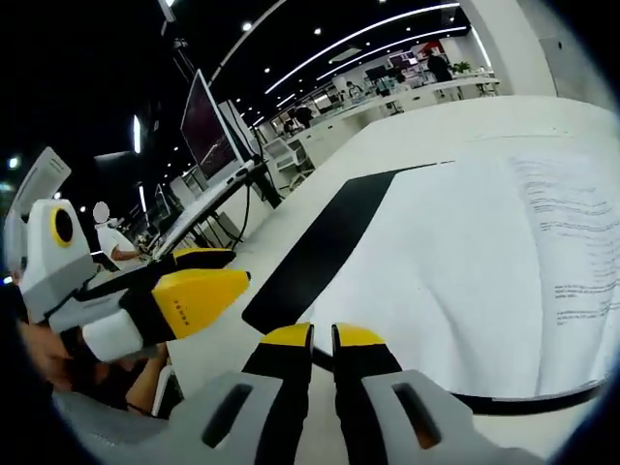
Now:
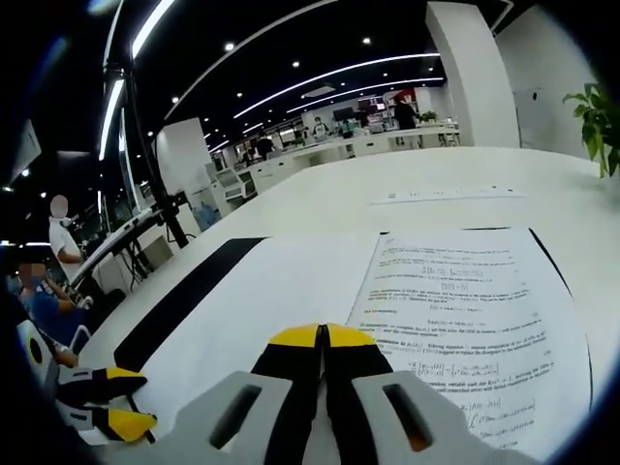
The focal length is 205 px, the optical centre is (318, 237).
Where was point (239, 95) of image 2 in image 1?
[267, 70]
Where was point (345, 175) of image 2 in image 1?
[424, 122]
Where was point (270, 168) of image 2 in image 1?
[320, 132]
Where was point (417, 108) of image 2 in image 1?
[447, 59]
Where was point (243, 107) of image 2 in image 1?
[273, 81]
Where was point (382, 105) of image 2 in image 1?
[414, 59]
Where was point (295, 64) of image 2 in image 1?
[317, 31]
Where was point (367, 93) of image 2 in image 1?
[394, 49]
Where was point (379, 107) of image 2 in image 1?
[411, 61]
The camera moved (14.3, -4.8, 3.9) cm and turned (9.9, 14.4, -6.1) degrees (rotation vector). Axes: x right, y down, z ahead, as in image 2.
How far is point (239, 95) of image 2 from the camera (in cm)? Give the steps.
In image 1: (267, 70)
Lens distortion: too large to triangulate
Estimated depth ~ 375.5 cm
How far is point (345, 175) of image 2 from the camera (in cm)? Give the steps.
In image 1: (424, 122)
Lens distortion: too large to triangulate
Estimated depth ~ 59.4 cm
